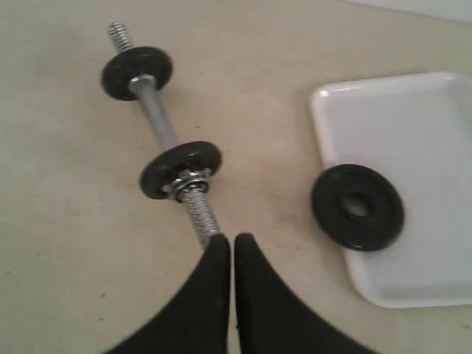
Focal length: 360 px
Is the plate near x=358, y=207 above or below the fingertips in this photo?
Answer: above
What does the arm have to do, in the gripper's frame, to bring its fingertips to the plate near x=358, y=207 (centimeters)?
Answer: 13cm to the right, 11cm down, 23cm forward
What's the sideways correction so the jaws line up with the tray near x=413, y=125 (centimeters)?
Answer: 22cm to the right
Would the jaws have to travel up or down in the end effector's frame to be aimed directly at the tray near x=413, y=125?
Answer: down
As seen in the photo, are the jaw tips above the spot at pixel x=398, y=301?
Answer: yes
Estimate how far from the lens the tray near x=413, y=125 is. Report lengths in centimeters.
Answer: approximately 44cm
